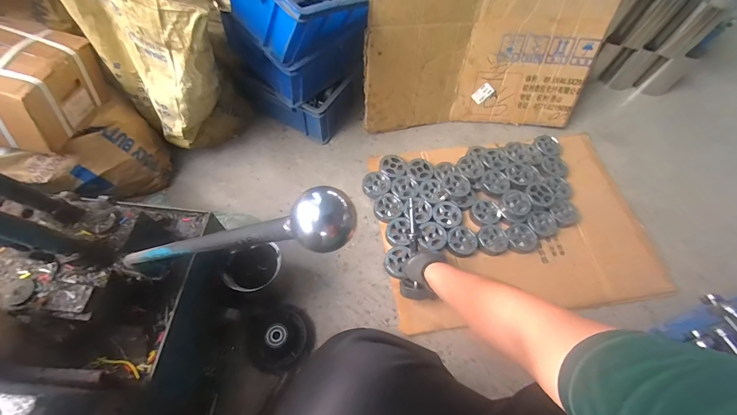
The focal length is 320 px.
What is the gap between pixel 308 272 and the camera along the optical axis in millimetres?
813

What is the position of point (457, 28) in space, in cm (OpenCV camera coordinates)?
(24.5, -49.3, 88.7)

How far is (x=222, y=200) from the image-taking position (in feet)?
2.936

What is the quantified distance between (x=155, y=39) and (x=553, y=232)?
100.6 cm

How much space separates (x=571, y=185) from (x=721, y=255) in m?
0.640

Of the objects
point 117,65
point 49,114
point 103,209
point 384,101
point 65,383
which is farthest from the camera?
point 384,101

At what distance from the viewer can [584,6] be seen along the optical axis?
86.3cm

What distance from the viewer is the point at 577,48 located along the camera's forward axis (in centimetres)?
92.9

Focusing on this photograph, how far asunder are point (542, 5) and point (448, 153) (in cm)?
45.9

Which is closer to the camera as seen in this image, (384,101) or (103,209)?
(103,209)

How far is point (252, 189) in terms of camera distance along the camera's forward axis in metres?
0.924

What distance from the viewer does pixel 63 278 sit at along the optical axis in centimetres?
42.7

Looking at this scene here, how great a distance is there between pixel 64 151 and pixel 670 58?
177.0cm

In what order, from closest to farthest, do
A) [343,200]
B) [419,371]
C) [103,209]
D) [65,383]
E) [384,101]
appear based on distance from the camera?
1. [343,200]
2. [419,371]
3. [65,383]
4. [103,209]
5. [384,101]

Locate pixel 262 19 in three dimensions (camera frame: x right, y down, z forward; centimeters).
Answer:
(-22.6, -39.9, 68.2)

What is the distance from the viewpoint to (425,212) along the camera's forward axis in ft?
2.878

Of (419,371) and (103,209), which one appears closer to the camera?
(419,371)

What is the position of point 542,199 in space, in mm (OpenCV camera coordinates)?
(482, -24, 893)

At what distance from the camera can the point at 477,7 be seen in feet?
2.832

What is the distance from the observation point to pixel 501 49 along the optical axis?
0.942 metres

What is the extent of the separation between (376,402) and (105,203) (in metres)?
0.485

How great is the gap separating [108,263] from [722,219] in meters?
1.671

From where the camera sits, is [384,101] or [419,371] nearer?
[419,371]
